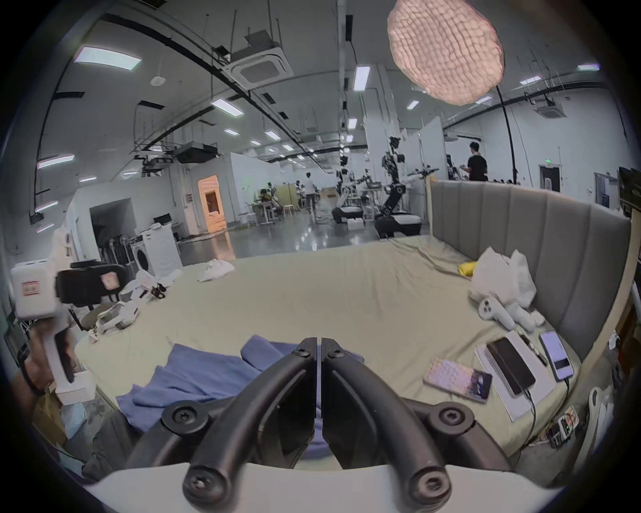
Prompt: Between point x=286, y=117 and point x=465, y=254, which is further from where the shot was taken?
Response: point x=286, y=117

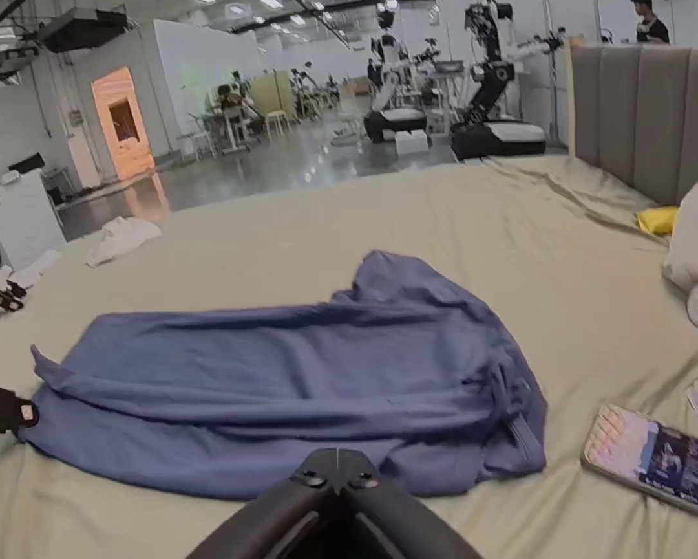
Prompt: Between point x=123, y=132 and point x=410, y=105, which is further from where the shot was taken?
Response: point x=123, y=132

